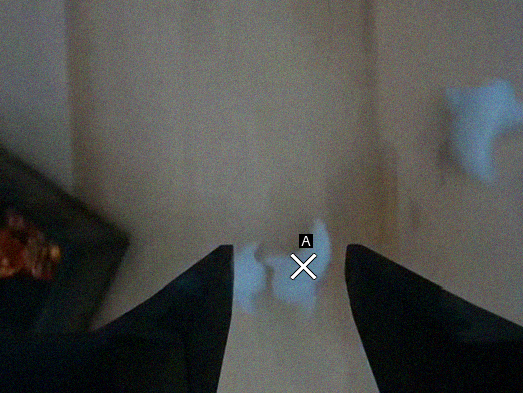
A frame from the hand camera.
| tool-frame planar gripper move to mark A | right 0.8 centimeters / down 1.7 centimeters |
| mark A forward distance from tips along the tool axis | 2.3 centimeters |
